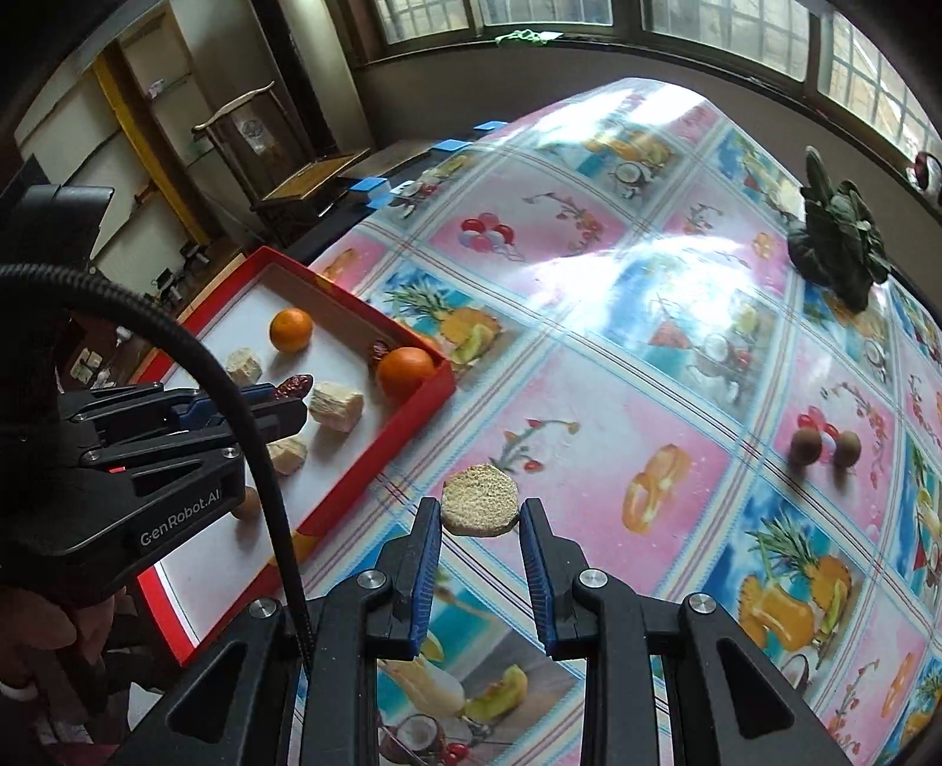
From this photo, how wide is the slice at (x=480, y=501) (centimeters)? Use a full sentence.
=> The width of the slice at (x=480, y=501) is 2.6 centimeters.
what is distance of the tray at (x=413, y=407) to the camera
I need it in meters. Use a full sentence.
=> The tray at (x=413, y=407) is at a depth of 0.192 meters.
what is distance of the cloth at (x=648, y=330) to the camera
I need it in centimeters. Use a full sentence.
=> From where the picture was taken, the cloth at (x=648, y=330) is about 21.8 centimeters away.
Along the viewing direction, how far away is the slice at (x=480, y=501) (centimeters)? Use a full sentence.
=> The depth of the slice at (x=480, y=501) is 11.9 centimeters.
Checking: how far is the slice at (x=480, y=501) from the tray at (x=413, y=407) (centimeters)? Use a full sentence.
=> The distance from the slice at (x=480, y=501) to the tray at (x=413, y=407) is 8.8 centimeters.
